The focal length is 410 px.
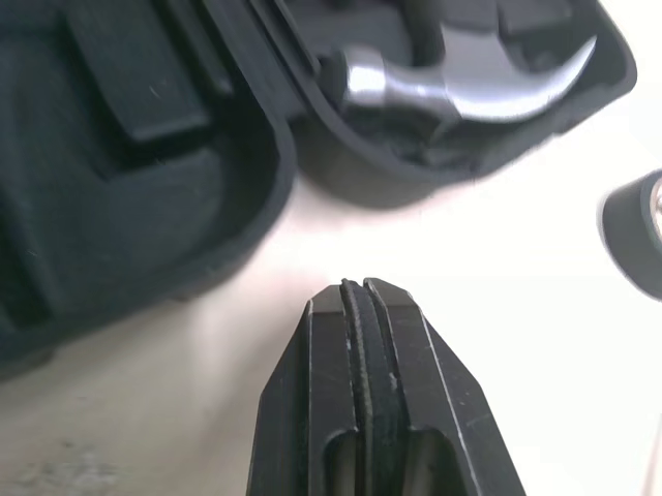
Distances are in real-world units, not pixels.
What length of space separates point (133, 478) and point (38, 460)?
0.019 m

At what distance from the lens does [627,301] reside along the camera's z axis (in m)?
0.153

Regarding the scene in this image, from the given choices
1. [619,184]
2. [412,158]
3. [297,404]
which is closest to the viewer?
[297,404]

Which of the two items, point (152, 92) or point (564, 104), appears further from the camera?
point (564, 104)

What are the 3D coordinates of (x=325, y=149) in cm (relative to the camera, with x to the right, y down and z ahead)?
(-0.2, -2.7, 10.8)

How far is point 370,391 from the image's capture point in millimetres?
60

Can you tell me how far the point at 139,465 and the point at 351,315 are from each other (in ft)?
0.195

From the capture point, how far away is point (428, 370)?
0.063 metres

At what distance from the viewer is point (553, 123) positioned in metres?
0.127

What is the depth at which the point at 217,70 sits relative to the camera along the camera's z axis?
9.6cm

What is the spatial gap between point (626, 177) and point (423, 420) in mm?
173

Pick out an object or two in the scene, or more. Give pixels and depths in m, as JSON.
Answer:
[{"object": "steel-headed hammer", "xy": [465, 89], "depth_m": 0.116}]

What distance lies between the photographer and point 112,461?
8.5 centimetres

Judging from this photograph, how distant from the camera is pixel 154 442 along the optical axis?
8.9 cm

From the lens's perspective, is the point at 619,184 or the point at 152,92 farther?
the point at 619,184

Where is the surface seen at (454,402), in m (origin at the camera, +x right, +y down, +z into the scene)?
(0.018, 0.023, 0.059)

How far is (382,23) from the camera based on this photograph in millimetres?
136

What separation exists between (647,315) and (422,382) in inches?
5.60
